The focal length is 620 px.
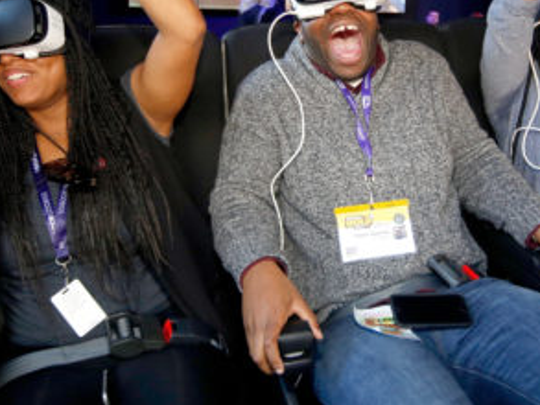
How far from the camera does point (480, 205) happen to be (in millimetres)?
1584

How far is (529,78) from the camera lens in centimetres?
176

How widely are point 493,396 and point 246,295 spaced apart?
543mm

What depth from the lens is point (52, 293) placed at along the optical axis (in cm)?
146

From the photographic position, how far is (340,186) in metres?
1.51

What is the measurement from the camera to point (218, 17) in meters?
9.53

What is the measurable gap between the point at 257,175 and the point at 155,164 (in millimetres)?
244

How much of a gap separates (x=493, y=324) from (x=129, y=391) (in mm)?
757

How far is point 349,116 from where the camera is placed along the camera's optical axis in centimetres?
154

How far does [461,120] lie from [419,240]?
1.20 ft

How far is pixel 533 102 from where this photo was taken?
173 centimetres

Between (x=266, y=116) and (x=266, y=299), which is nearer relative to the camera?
(x=266, y=299)

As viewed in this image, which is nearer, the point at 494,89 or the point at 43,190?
the point at 43,190

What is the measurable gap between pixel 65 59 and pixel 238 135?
1.46ft

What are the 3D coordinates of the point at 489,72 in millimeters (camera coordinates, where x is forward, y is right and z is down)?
(1751, 646, -382)

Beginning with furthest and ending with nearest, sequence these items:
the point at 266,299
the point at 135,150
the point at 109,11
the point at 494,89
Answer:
1. the point at 109,11
2. the point at 494,89
3. the point at 135,150
4. the point at 266,299

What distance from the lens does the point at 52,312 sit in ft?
4.78

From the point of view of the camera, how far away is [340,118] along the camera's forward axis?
1535mm

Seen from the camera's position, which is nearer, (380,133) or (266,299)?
(266,299)

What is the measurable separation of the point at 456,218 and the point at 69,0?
1106mm

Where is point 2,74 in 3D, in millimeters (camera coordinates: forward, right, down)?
(1445, -609, -297)

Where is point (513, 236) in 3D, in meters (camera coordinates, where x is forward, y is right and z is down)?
(1.50, 0.60, 0.08)

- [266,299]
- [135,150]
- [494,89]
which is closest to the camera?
[266,299]
